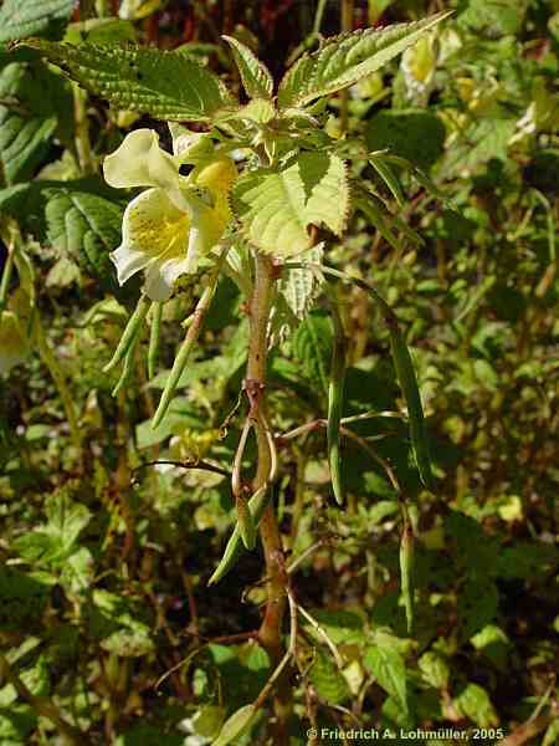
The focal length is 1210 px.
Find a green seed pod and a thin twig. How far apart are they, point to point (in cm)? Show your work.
Green seed pod: pixel (337, 404), depth: about 22.5 cm
Thin twig: pixel (185, 465), depth: about 25.0 cm
Gap in the image plane: about 3.3 cm
Depth gap = 25.0 - 22.5 = 2.5 cm
Total distance = sqrt(gap in the image plane^2 + depth gap^2) = sqrt(3.3^2 + 2.5^2) = 4.1 cm
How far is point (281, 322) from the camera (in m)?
0.249
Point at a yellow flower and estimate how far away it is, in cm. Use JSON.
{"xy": [169, 207], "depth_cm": 22.9}
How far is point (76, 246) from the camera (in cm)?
30.0
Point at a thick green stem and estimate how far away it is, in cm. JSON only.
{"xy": [263, 475], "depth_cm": 25.3}
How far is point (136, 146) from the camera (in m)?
0.219
